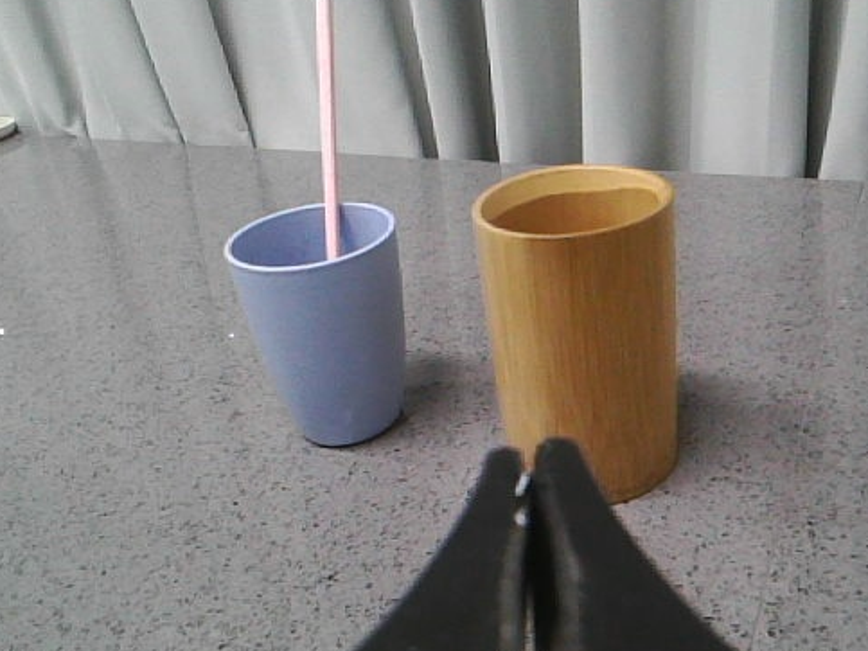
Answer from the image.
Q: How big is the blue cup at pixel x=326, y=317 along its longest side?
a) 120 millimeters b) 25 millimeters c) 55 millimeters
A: a)
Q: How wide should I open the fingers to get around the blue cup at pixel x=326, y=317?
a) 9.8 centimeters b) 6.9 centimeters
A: b)
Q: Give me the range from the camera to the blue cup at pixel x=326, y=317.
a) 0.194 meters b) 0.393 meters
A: b)
